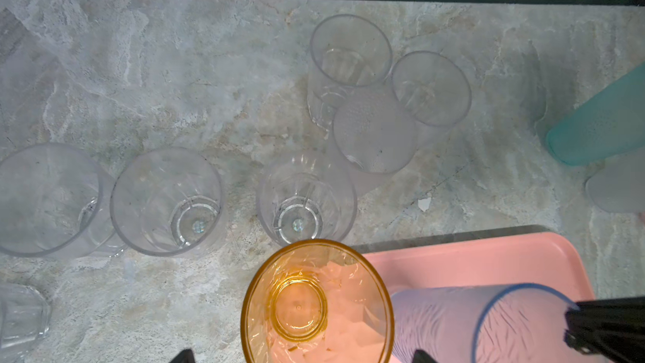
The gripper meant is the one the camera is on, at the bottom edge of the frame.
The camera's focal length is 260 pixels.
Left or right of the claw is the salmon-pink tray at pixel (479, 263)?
right
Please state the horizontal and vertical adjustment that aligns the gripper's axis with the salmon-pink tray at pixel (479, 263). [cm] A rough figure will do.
right by 21 cm, down by 10 cm
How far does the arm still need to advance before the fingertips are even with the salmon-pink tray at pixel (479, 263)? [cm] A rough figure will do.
19 cm
